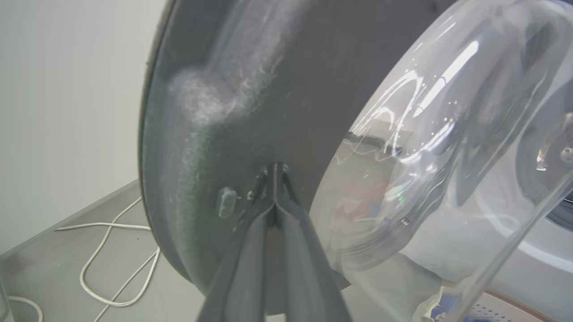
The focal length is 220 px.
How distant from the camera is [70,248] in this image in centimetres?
62.8

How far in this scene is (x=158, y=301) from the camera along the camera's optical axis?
532 millimetres

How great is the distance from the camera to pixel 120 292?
0.539m

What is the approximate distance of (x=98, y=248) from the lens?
63.2 cm

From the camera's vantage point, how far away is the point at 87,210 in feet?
2.404

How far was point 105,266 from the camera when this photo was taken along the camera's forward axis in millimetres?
590

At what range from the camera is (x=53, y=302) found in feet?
1.671

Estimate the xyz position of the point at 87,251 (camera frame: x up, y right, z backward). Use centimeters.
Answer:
(-28.4, -57.9, -62.3)

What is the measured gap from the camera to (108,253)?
621 millimetres

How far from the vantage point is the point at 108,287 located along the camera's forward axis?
1.791 feet

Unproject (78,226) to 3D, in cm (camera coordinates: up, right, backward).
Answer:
(-23.3, -66.9, -68.8)
